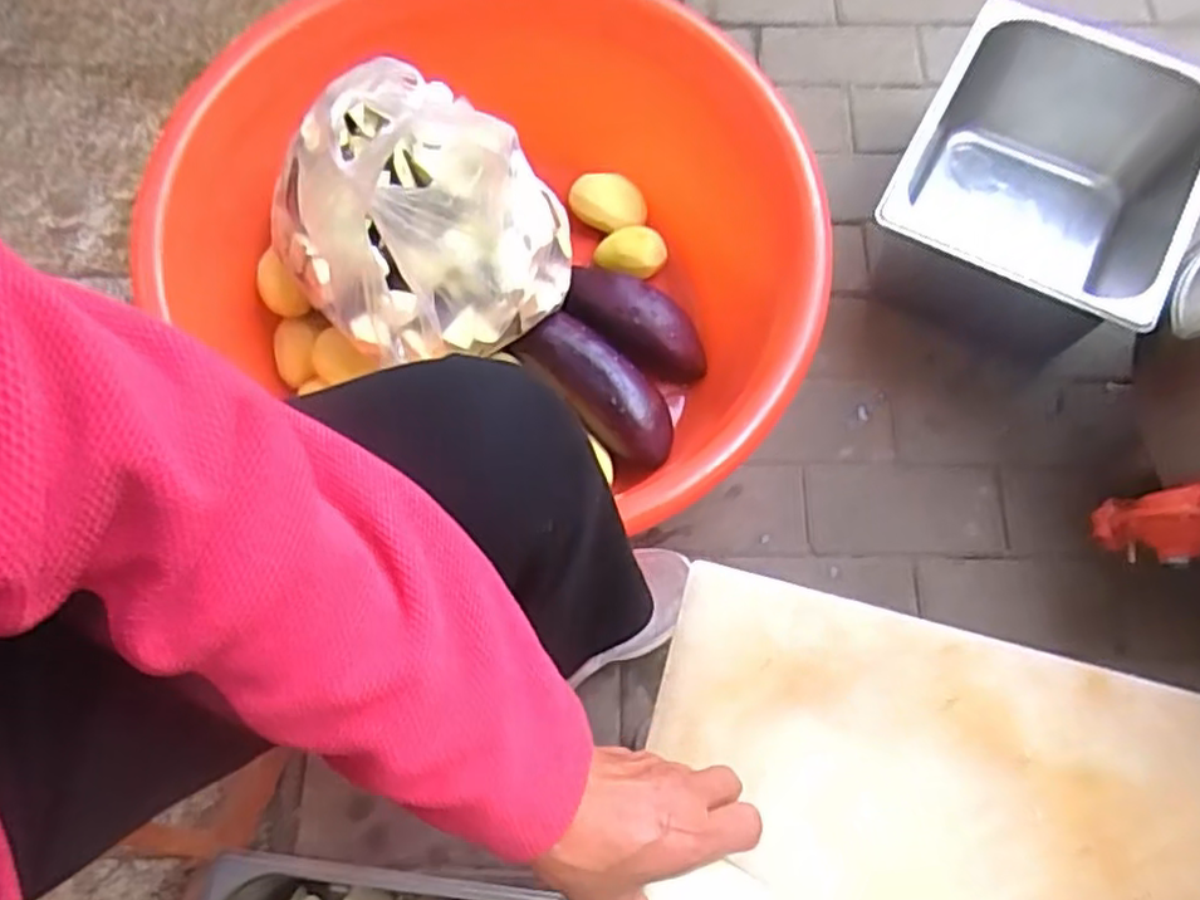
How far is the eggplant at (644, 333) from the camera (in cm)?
87.3
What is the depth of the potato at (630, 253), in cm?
90.7
